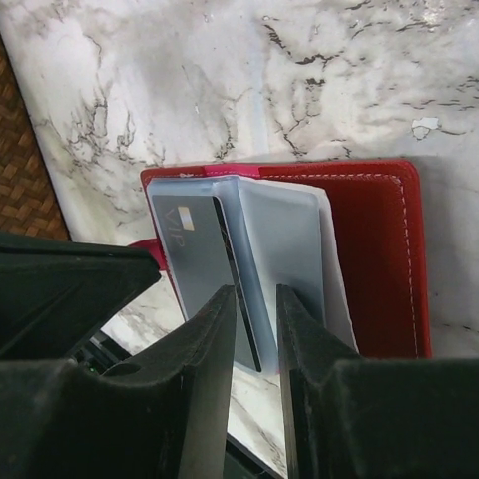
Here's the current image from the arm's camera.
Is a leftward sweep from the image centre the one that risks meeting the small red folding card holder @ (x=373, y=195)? no
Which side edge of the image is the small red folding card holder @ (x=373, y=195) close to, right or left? right
